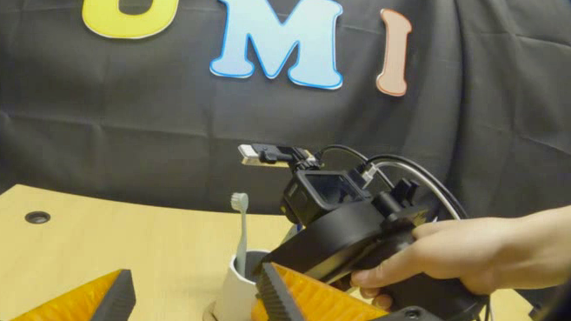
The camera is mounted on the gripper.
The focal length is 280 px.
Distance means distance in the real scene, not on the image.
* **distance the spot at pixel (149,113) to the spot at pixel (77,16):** 0.43 m
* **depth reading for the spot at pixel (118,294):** 0.10 m
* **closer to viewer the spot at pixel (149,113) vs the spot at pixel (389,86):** The spot at pixel (149,113)
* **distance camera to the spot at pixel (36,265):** 0.29 m
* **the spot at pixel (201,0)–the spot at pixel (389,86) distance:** 0.70 m
